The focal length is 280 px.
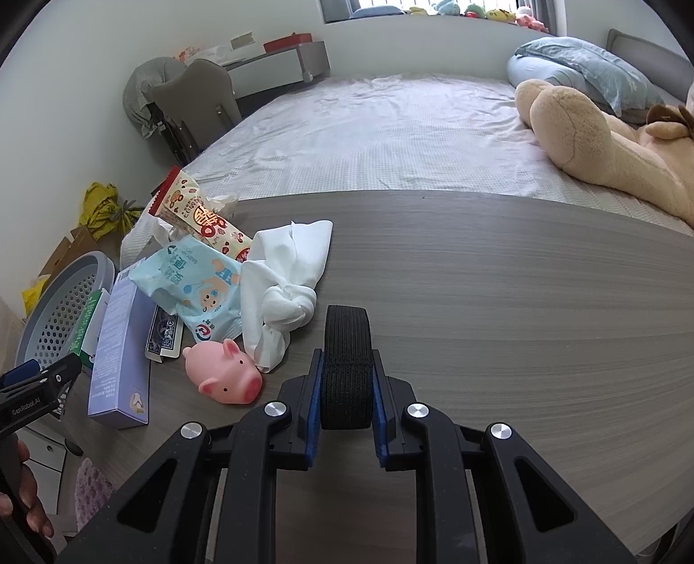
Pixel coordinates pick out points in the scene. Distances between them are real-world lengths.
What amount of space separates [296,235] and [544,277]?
17.7cm

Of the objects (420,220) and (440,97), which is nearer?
(420,220)

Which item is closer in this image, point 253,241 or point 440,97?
point 253,241

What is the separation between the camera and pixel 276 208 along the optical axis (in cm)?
25.7

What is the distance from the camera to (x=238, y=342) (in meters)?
0.166

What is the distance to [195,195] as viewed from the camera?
18.6 cm

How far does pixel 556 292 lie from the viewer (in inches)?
5.69

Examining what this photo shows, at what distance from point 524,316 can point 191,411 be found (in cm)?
21.4

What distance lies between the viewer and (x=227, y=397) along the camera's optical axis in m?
0.126

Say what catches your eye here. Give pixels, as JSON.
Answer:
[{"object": "black elastic band", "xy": [347, 347]}]

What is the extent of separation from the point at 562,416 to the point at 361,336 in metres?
0.119

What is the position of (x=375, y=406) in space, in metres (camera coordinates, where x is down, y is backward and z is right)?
(0.041, -0.084, 0.009)

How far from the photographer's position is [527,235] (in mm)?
180

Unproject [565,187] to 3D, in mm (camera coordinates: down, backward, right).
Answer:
(-176, -363, 400)

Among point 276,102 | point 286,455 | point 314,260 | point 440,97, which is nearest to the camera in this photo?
point 286,455

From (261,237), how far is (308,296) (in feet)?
0.211

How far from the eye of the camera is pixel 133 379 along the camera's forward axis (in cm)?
13.9

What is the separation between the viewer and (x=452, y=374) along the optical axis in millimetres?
130
